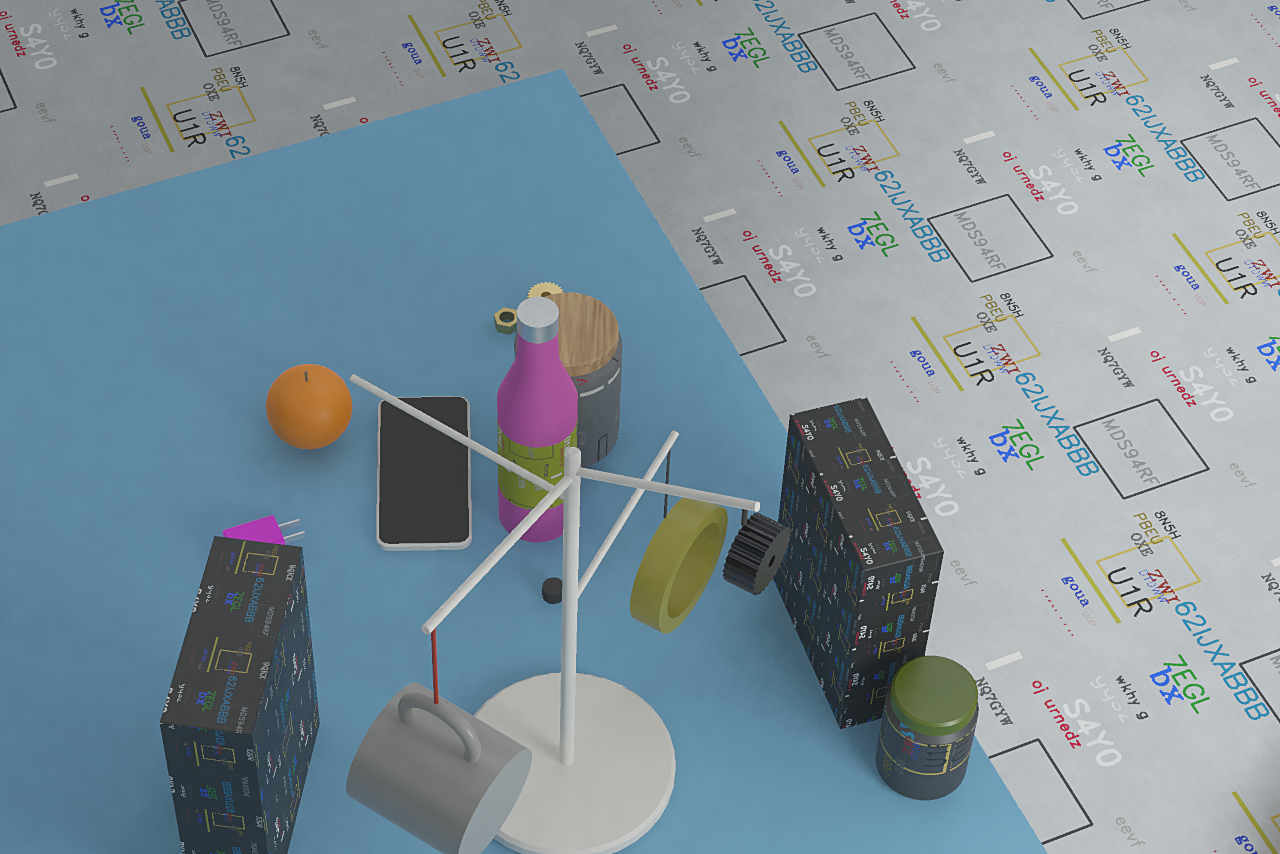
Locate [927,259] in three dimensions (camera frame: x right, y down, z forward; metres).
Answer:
(0.366, -0.213, 3.595)

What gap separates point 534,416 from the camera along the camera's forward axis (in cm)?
207.2

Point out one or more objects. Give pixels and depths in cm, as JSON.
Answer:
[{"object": "box", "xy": [243, 702], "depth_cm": 182.2}, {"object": "mug", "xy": [438, 772], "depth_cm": 176.1}]

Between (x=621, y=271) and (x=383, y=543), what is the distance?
35.0 centimetres

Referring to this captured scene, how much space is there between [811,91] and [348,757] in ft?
6.31

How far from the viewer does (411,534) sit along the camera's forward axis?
2.17 meters

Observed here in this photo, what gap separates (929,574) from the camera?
1.96 m

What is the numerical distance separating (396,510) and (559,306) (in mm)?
203

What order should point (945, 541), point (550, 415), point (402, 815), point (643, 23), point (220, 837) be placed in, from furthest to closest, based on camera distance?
1. point (643, 23)
2. point (945, 541)
3. point (550, 415)
4. point (220, 837)
5. point (402, 815)

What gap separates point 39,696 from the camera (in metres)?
2.08

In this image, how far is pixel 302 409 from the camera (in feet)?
7.18

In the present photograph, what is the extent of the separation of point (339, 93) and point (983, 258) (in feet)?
2.90

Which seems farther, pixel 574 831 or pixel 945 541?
pixel 945 541

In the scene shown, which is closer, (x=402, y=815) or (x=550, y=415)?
(x=402, y=815)

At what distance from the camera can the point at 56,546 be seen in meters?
2.17

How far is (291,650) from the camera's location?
191.2 centimetres

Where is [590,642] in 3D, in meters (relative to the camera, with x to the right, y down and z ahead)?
(-0.037, 0.162, 2.122)

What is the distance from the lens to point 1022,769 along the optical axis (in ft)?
10.18
